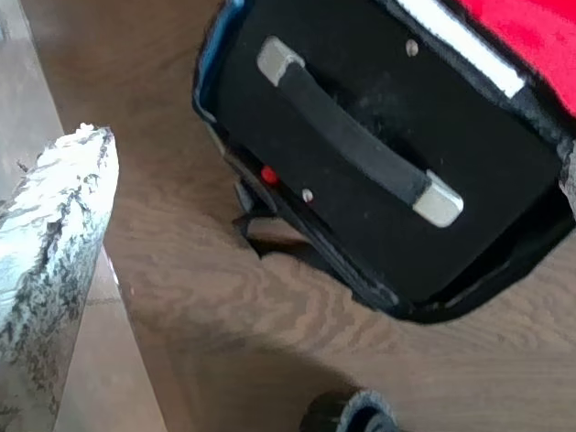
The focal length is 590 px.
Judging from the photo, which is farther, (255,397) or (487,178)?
(255,397)

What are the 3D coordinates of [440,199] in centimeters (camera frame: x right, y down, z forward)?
(10.8, -1.2, 42.3)

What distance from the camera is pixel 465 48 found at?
381mm

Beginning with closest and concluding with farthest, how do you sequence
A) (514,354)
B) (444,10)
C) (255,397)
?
1. (444,10)
2. (514,354)
3. (255,397)

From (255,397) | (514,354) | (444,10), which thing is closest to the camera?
(444,10)

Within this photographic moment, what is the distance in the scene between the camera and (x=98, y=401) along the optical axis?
40.71 inches

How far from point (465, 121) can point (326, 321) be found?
373 millimetres

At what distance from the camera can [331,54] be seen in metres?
0.441

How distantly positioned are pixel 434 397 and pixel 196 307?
34.4 cm

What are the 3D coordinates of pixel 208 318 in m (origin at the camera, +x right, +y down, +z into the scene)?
(-0.111, 0.141, 0.826)

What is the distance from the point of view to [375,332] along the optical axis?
0.681 m

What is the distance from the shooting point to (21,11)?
0.852 meters

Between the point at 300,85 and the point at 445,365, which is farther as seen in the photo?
the point at 445,365

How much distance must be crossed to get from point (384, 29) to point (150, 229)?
517mm

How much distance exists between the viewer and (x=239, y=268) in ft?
2.510

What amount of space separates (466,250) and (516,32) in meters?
0.155

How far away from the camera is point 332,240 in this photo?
1.639 feet

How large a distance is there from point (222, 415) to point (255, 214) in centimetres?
34.2

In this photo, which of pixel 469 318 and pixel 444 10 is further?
pixel 469 318

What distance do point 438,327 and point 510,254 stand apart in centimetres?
24.0

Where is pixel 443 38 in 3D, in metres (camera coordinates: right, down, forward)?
(0.103, -0.118, 0.386)

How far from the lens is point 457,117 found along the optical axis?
0.405 m

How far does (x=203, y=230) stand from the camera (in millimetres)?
778
